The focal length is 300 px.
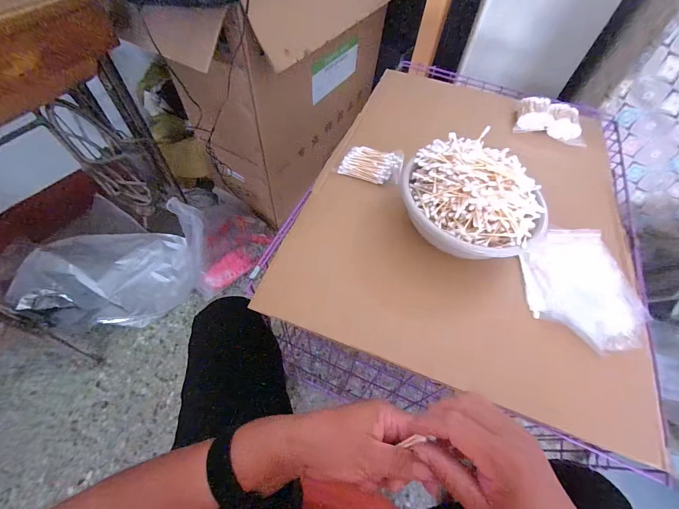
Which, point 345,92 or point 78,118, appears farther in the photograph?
point 345,92

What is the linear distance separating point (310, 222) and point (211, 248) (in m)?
0.505

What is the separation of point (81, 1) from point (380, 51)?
3.199ft

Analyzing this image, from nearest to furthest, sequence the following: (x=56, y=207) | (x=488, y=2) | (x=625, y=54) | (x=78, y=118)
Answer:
(x=625, y=54) → (x=78, y=118) → (x=488, y=2) → (x=56, y=207)

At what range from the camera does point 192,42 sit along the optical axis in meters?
0.537

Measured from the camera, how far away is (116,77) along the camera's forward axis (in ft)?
2.185

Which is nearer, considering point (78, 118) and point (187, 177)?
point (78, 118)

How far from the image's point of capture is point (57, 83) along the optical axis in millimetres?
544

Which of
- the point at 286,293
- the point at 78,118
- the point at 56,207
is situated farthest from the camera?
the point at 56,207

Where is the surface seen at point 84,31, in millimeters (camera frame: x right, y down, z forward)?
(-456, -397, 530)

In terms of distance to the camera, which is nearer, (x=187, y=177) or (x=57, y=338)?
(x=57, y=338)

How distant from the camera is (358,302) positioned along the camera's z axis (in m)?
0.555

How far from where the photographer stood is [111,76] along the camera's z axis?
66.4 cm

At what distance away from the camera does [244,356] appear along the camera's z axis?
0.500 meters

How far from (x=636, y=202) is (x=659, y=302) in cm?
26.1

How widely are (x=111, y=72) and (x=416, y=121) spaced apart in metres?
0.673

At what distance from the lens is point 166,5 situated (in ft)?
1.609

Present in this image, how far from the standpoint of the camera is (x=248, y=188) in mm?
1027

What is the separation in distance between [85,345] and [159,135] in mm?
735

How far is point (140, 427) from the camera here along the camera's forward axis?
764 millimetres

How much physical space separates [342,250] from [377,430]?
1.057 ft

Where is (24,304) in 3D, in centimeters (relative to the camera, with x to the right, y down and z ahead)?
(-78.6, 12.4, 74.0)

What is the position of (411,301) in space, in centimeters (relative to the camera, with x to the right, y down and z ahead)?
(13.5, 8.7, 55.7)
